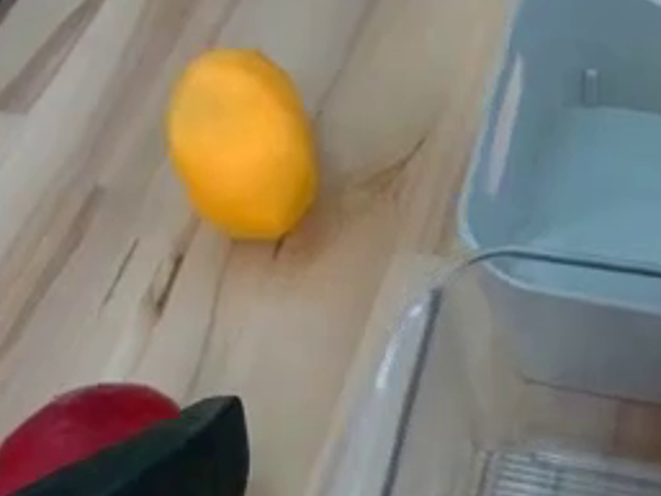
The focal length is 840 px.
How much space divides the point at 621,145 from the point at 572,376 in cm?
10.9

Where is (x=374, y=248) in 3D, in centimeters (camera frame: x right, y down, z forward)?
(1.8, 0.0, 32.6)

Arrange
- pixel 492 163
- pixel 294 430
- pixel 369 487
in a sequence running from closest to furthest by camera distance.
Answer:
pixel 369 487 → pixel 492 163 → pixel 294 430

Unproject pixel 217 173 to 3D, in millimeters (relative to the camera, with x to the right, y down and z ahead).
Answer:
(-38, -26, 303)

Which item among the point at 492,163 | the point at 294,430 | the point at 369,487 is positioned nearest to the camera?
the point at 369,487

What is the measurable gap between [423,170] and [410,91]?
1.70 inches

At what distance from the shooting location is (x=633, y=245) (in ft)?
0.988

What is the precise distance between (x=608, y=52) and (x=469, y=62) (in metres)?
0.071

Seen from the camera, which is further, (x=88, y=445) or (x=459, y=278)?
(x=88, y=445)

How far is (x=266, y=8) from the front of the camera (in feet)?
1.333

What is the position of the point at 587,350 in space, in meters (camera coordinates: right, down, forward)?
(0.078, 0.031, 0.242)

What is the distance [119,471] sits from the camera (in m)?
0.087

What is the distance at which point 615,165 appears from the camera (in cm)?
32.1

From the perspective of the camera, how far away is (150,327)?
1.069 ft

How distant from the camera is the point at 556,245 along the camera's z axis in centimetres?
30.7

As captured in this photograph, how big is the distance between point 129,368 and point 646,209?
203 mm

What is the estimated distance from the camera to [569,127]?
333 mm

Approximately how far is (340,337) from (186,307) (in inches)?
2.41

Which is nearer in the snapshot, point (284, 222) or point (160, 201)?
point (284, 222)

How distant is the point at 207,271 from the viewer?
0.334 m

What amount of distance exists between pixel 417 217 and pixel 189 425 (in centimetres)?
23.9

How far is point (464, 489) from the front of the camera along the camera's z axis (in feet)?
0.888

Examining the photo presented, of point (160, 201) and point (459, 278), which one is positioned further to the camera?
point (160, 201)
